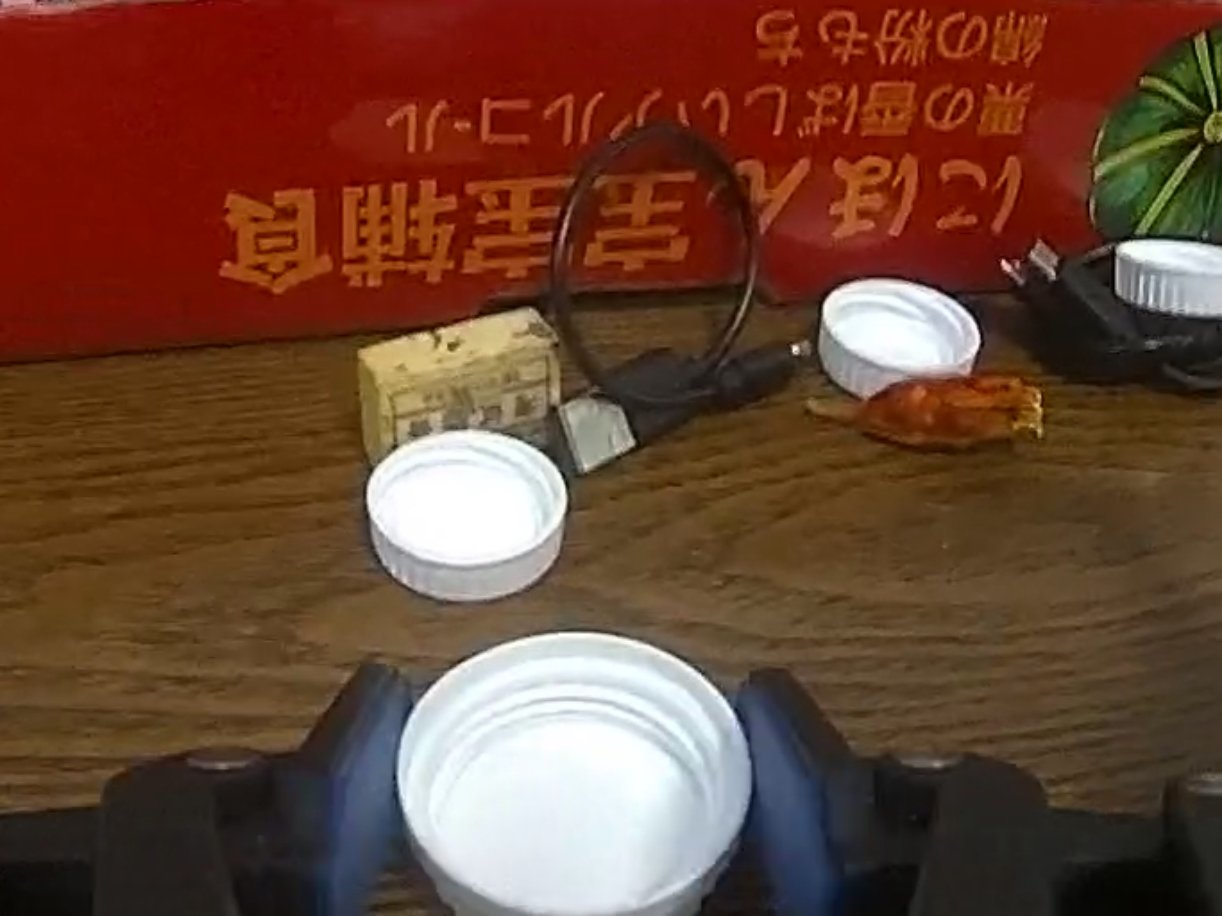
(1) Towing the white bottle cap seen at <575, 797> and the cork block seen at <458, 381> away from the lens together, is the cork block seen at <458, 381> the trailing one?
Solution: no
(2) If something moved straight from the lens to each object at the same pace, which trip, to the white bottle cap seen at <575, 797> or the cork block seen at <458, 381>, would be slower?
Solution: the cork block
